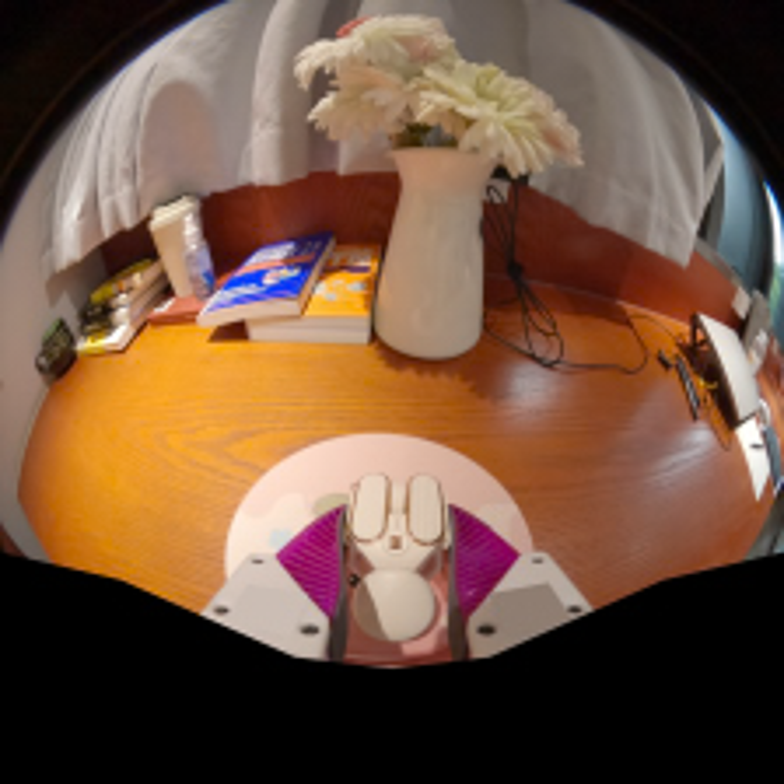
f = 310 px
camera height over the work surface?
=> approx. 22.4 cm
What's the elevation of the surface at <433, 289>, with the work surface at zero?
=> approx. 8.0 cm
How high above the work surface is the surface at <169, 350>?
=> approx. 0.0 cm
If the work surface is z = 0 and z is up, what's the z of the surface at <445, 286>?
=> approx. 8.4 cm
